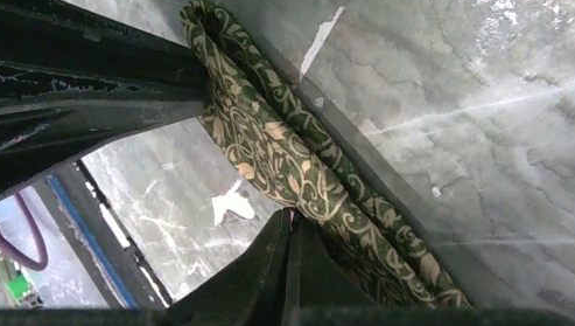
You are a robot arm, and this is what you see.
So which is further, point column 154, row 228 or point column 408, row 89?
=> I think point column 154, row 228.
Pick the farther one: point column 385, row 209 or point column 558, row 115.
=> It's point column 385, row 209.
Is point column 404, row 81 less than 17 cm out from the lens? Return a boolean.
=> true
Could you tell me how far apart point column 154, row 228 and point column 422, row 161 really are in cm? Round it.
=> ~18 cm
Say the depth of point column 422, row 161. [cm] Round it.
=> The camera is 11 cm from point column 422, row 161.
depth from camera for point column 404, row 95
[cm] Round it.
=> 11 cm, roughly.
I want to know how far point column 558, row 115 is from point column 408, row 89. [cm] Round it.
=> Best guess: 3 cm.
